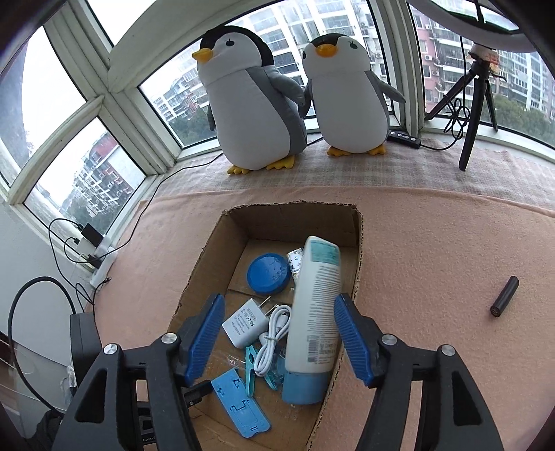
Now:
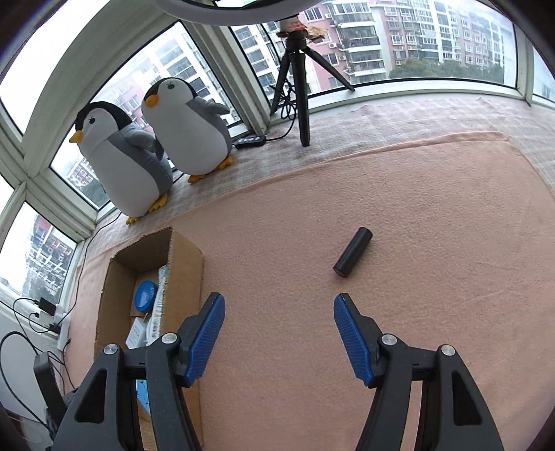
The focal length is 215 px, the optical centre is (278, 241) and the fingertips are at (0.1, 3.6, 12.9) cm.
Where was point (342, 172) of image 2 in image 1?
[497, 214]
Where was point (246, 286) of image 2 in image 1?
[414, 300]
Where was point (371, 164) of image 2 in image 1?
[516, 217]
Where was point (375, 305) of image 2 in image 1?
[506, 347]
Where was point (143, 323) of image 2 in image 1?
[261, 309]
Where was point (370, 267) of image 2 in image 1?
[510, 313]
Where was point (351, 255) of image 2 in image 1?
[506, 299]
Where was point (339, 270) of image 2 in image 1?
[497, 309]
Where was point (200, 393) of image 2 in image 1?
[325, 408]
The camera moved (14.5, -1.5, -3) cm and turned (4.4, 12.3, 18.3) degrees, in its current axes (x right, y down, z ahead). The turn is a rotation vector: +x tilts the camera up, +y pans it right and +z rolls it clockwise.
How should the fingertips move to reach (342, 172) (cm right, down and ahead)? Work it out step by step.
Match in image 1: (497, 214)
Lens distortion: too large to triangulate
Depth ≈ 26.4 cm
Right of the camera ≈ 8.5 cm
Down from the camera ≈ -9.1 cm
Offset = (right, down, depth) − fingertips = (8.5, -9.1, 26.4) − (0.1, 3.6, 12.9) = (8.4, -12.7, 13.5) cm
Between the fingers? no
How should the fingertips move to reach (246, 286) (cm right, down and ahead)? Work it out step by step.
Match in image 1: (414, 300)
Lens distortion: too large to triangulate
Depth ≈ 23.1 cm
Right of the camera ≈ -3.5 cm
Down from the camera ≈ 5.0 cm
Offset = (right, down, depth) − fingertips = (-3.5, 5.0, 23.1) − (0.1, 3.6, 12.9) = (-3.6, 1.4, 10.2) cm
Between the fingers? no
